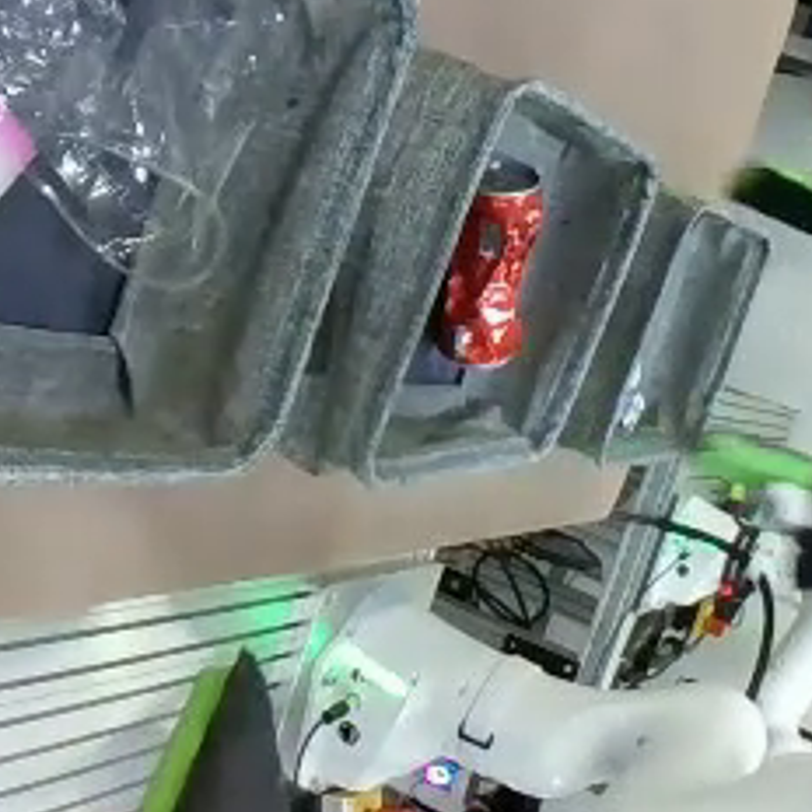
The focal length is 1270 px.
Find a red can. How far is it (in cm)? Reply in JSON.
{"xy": [477, 309], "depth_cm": 77.0}
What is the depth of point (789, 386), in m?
3.848
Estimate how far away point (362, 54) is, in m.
0.529
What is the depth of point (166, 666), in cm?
91.7
